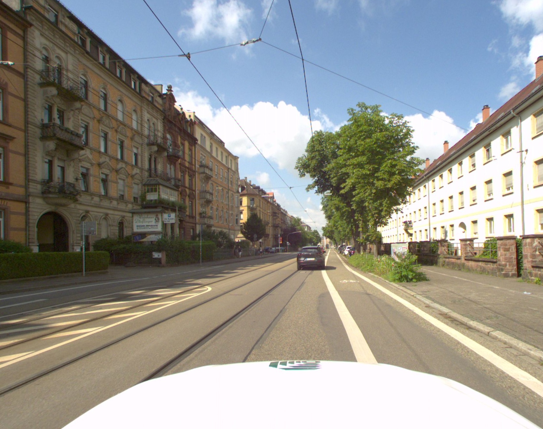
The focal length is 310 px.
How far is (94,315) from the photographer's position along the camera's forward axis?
749cm

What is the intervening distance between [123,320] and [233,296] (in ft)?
11.4

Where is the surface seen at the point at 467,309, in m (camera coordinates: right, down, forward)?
(4.51, 2.15, 6.77)

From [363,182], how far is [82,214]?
2153 cm

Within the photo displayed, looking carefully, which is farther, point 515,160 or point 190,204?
point 190,204

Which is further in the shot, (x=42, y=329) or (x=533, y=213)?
(x=533, y=213)

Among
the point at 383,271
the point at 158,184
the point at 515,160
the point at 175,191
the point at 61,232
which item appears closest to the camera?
the point at 383,271

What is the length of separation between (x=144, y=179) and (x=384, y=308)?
104 ft

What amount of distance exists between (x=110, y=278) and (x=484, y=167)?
28.6 m

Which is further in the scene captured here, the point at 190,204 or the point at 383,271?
the point at 190,204

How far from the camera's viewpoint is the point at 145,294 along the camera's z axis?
10756mm

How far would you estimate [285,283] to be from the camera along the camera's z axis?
13.0m

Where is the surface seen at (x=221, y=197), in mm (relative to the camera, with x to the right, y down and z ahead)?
(-8707, -2837, 56895)

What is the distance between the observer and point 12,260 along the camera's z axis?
14316 millimetres

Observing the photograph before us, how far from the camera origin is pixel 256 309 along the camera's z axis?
24.2ft

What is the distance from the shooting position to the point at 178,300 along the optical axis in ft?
30.1

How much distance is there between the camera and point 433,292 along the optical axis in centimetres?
920

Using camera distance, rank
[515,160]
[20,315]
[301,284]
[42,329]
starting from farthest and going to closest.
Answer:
1. [515,160]
2. [301,284]
3. [20,315]
4. [42,329]

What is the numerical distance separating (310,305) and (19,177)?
2180 cm

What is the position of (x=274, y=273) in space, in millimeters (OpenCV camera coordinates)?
(230, 3372, 17617)

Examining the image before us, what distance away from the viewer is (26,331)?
6.06m

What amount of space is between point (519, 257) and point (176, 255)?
23778mm

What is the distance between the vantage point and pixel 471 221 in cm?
2769
